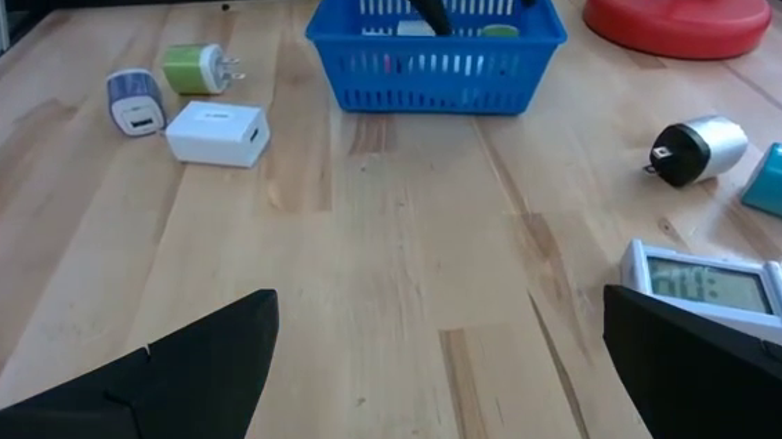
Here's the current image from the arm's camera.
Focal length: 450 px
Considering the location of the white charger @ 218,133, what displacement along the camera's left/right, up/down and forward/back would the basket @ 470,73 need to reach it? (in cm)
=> 14.7 left, 4.1 down and 1.9 back
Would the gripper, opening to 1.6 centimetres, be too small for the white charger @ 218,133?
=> yes
